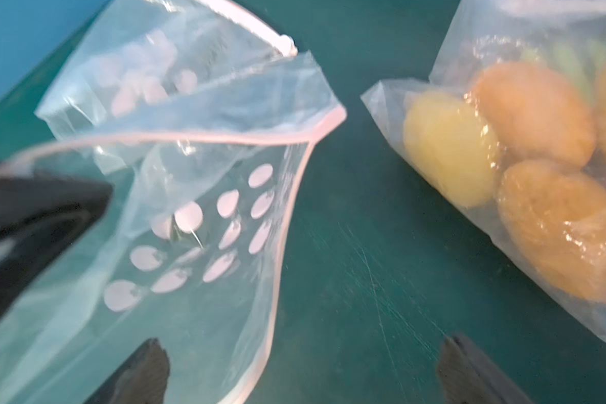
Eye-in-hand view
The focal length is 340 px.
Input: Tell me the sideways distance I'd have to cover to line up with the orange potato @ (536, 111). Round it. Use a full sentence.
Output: Compared with the fingertips, the orange potato @ (536, 111) sits off to the side by 0.15 m to the right.
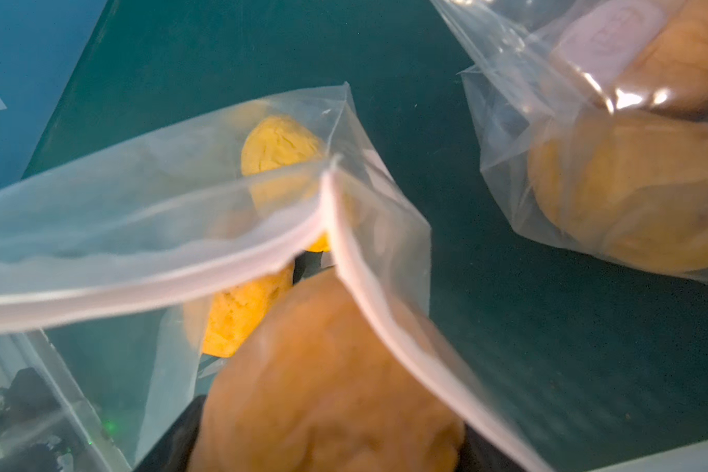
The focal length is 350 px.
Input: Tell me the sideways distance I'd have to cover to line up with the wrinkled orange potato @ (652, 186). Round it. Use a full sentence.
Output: Compared with the fingertips, the wrinkled orange potato @ (652, 186) sits off to the side by 0.13 m to the right.
